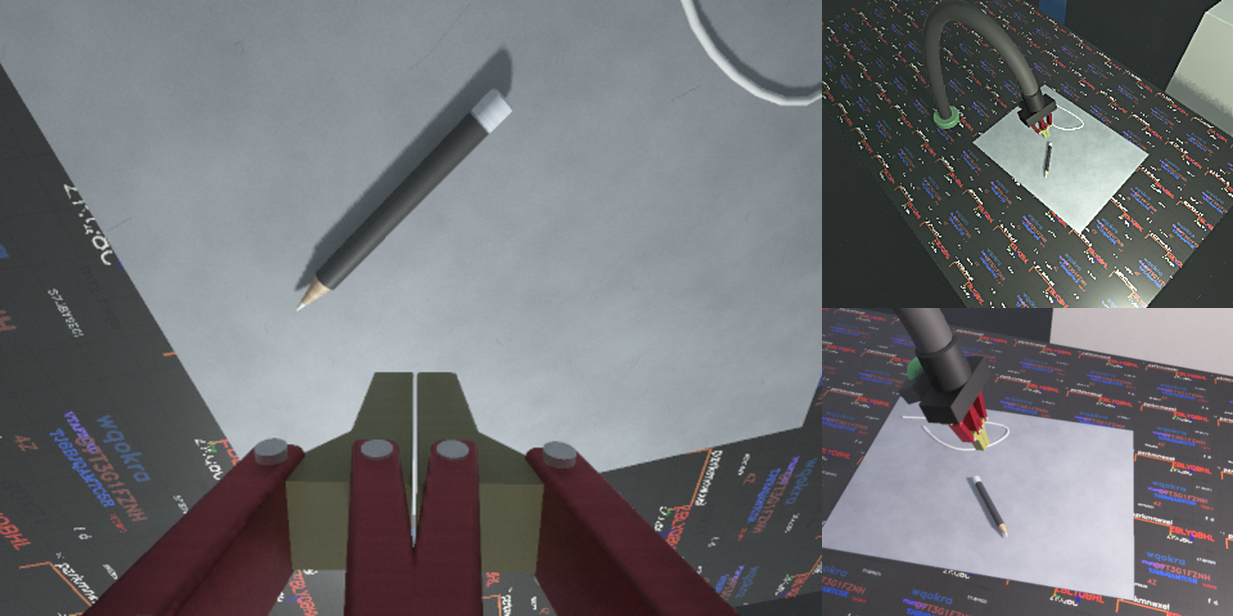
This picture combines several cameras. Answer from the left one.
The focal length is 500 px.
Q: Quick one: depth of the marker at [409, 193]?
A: 20.9 cm
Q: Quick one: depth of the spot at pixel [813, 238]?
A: 26.1 cm
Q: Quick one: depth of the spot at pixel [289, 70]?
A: 18.8 cm
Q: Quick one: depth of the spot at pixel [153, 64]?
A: 18.2 cm
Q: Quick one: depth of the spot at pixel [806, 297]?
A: 28.4 cm
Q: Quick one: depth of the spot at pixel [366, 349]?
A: 26.6 cm
